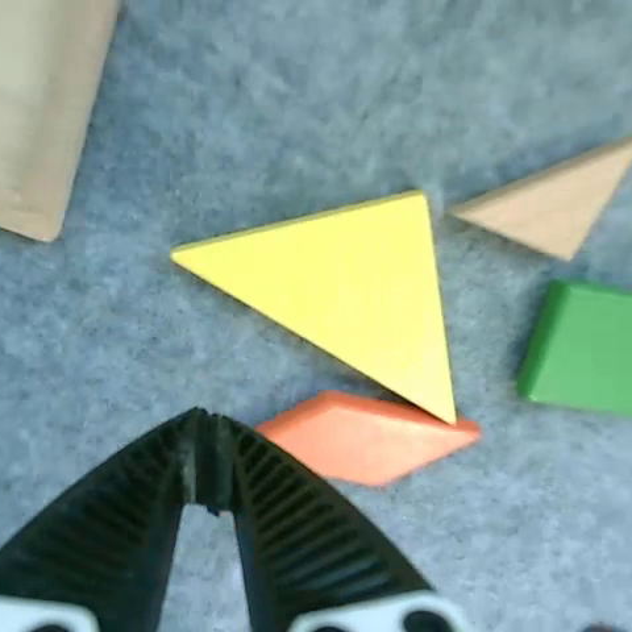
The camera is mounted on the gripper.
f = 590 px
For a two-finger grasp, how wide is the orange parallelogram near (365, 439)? 2.7 centimeters.
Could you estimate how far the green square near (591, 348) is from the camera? 16.4 centimeters.
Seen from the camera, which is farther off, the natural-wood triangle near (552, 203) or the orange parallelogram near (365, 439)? The orange parallelogram.
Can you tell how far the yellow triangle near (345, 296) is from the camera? 16.0 centimeters.
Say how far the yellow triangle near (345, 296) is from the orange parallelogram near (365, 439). 4.5 centimeters.
